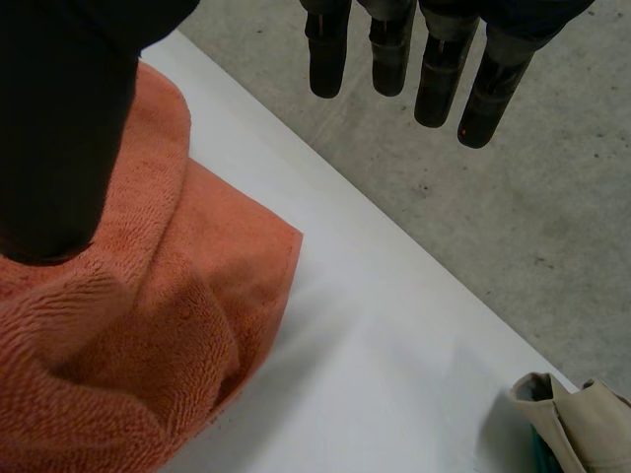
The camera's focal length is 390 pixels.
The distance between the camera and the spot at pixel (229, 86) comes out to 68.4 cm.
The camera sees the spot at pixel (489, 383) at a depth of 39.4 cm.
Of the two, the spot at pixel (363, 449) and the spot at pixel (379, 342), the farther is the spot at pixel (379, 342).
